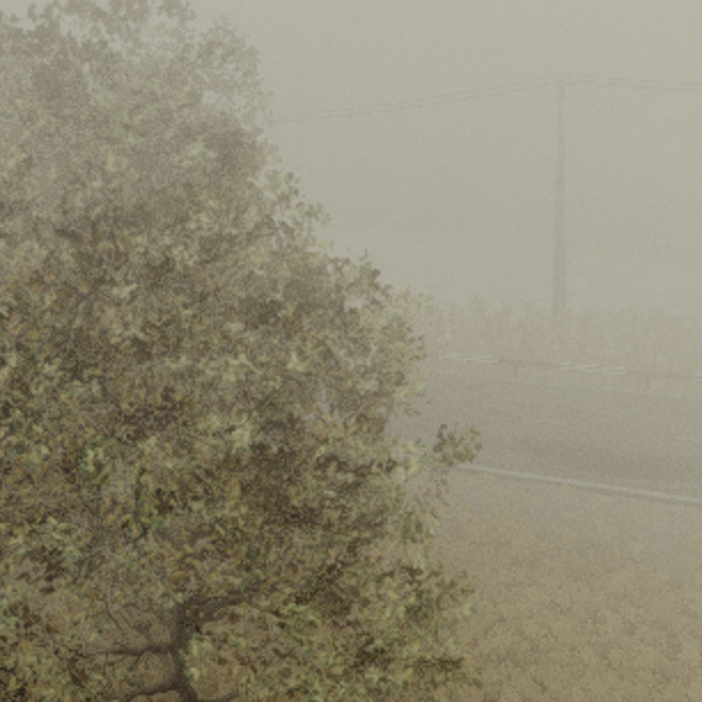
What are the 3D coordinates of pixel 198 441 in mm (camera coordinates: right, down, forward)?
(-2207, 1189, 10578)

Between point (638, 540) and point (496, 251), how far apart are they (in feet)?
107

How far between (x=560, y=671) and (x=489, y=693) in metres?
1.70

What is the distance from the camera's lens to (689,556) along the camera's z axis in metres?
22.2

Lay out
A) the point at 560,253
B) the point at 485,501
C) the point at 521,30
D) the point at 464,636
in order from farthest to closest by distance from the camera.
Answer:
the point at 521,30
the point at 560,253
the point at 485,501
the point at 464,636

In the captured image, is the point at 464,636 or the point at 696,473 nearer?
the point at 464,636

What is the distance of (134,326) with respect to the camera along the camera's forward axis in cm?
940

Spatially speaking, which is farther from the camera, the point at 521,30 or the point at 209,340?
the point at 521,30

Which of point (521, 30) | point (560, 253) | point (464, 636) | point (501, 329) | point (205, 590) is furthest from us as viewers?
point (521, 30)

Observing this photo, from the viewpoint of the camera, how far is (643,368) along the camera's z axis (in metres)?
33.5

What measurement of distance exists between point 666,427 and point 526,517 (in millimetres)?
7614

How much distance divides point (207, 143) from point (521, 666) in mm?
14227

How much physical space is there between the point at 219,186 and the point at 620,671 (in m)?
14.1

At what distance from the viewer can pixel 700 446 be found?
26916 millimetres

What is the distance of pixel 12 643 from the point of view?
39.6 feet

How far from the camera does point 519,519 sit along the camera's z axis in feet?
77.0

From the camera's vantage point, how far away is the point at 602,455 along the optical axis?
1046 inches

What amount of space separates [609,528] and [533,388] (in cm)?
951

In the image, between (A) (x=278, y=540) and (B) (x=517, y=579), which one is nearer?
(A) (x=278, y=540)

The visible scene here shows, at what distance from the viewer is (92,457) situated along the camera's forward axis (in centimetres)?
862
